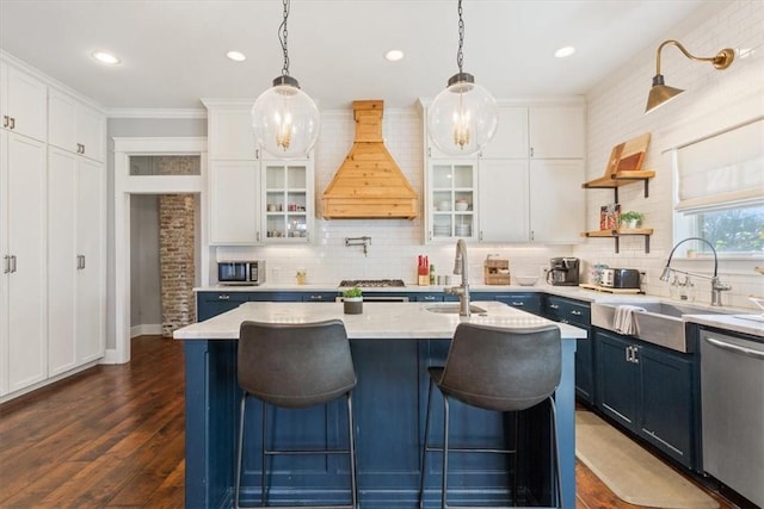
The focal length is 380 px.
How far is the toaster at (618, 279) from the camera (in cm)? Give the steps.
Edges: (600, 278), (641, 279)
True span: about 34.6 cm
Apparent span = sqrt((641 - 600)^2 + (279 - 278)^2) = 41 px
Distance from the camera = focal length * true span / apparent span = 380 * 34.6 / 41 = 320.7 cm
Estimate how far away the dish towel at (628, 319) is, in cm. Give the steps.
Edges: (614, 311), (644, 310)
True span: about 19.6 cm
Apparent span = sqrt((644 - 614)^2 + (311 - 310)^2) = 30 px
Distance from the camera = focal length * true span / apparent span = 380 * 19.6 / 30 = 248.3 cm
